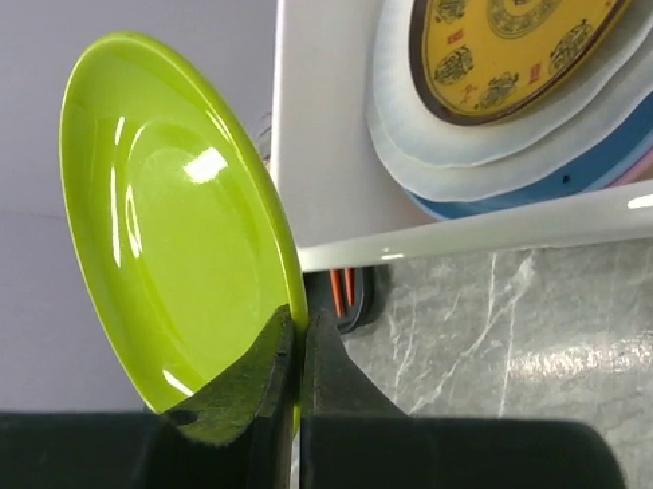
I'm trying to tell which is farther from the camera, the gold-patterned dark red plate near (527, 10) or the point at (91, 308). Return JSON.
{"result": "point at (91, 308)"}
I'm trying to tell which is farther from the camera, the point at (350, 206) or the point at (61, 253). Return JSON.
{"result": "point at (61, 253)"}
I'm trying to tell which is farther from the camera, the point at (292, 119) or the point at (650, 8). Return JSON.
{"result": "point at (292, 119)"}
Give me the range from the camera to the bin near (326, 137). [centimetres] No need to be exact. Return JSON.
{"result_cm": 33}
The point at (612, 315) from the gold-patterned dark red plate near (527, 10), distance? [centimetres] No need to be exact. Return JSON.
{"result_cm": 18}
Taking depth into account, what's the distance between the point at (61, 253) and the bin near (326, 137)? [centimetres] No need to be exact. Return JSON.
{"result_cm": 77}
